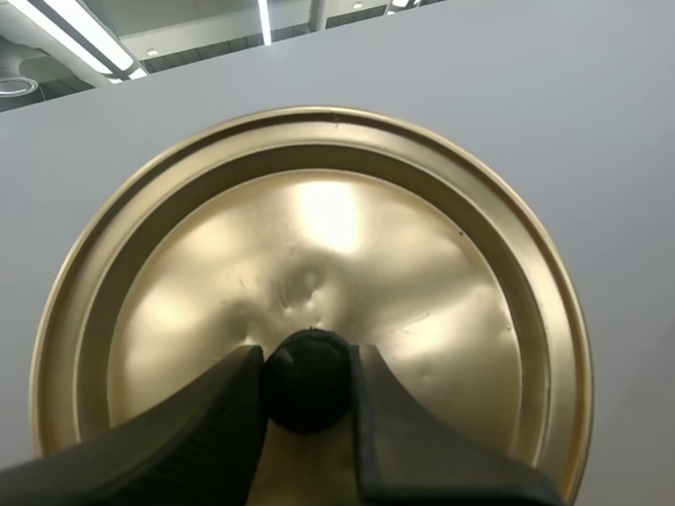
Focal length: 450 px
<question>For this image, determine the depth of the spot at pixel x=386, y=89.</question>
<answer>0.400 m from the camera.</answer>
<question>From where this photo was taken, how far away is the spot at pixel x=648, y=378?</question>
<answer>I'd say 0.470 m.</answer>
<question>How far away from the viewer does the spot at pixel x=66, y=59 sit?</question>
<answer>About 3.198 m.</answer>
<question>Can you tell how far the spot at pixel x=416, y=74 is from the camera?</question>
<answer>I'd estimate 0.403 m.</answer>
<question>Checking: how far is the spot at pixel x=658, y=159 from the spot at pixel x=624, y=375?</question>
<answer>About 0.231 m apart.</answer>
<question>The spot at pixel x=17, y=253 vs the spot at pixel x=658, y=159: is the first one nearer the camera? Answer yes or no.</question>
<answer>yes</answer>
